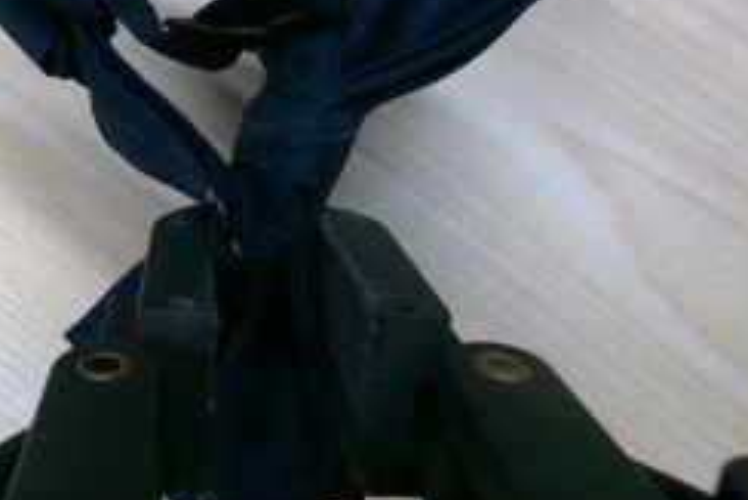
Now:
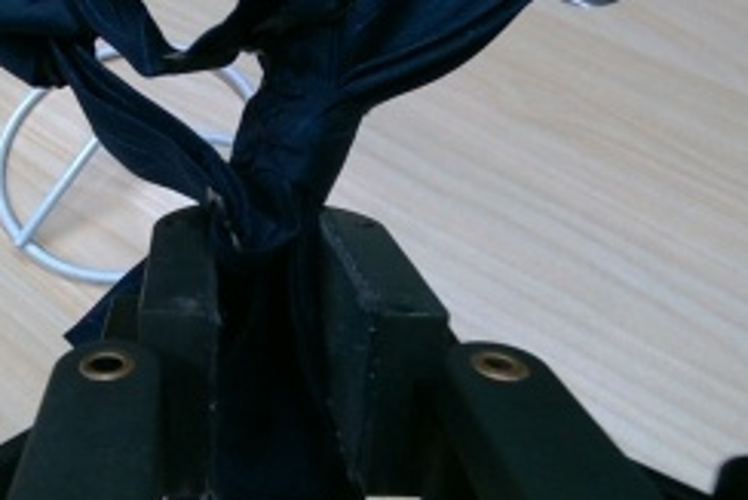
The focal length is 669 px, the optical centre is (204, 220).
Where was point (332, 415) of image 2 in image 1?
on the gripper
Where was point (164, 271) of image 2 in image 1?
on the gripper
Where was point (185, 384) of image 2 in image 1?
on the gripper
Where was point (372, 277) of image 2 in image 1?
on the gripper
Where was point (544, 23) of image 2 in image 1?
out of view
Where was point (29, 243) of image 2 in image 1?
out of view
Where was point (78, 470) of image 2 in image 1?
on the gripper
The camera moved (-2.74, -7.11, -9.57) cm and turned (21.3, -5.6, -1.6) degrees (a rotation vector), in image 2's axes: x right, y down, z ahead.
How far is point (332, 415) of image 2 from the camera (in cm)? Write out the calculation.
In image 1: it moves with the camera, so can't triangulate
Depth ≈ 9.0 cm
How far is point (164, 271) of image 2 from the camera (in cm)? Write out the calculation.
In image 1: it moves with the camera, so can't triangulate
Depth ≈ 8.5 cm
